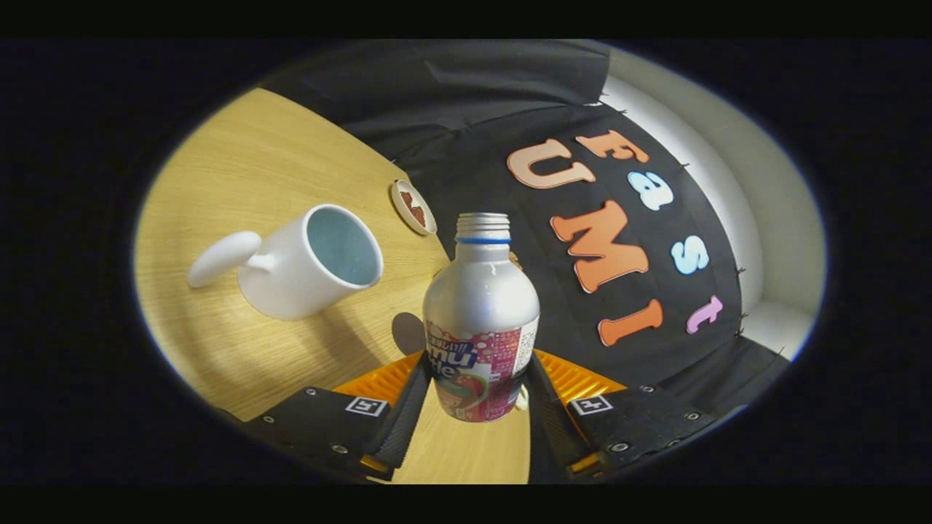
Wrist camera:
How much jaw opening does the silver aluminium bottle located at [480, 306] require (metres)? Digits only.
0.060
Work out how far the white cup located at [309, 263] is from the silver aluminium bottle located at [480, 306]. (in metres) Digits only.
0.101
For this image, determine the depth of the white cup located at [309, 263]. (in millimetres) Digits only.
112
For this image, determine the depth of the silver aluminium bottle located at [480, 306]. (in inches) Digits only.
4.2
